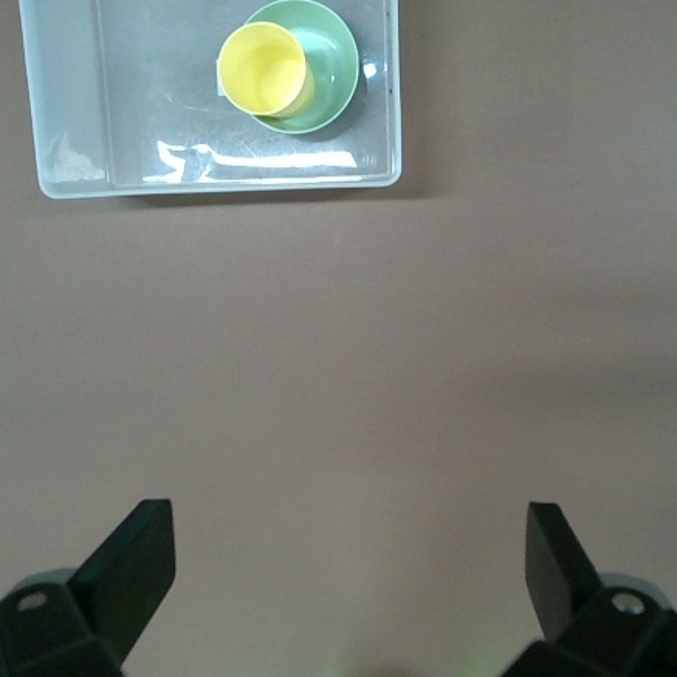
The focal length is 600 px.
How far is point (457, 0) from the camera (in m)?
0.574
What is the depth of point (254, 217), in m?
0.616
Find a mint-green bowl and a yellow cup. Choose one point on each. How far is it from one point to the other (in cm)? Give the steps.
Mint-green bowl: pixel (326, 37), depth ≈ 56.5 cm
Yellow cup: pixel (264, 72), depth ≈ 51.5 cm
Offset in the image plane ≈ 7.1 cm
Depth offset = 56.5 - 51.5 = 5.0 cm
Total distance = √(offset in the image plane² + depth offset²) = √(7.1² + 5.0²) = 8.7 cm
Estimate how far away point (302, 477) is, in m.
0.656
